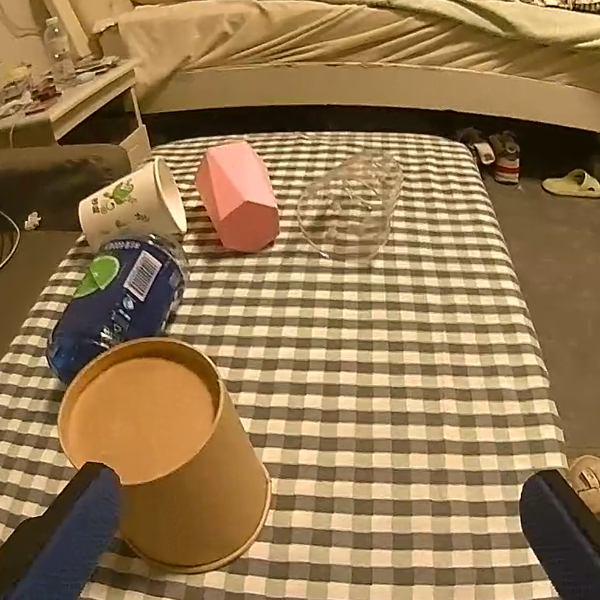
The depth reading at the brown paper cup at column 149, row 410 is 190 mm.
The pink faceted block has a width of 56 mm.
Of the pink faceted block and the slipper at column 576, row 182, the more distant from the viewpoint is the slipper.
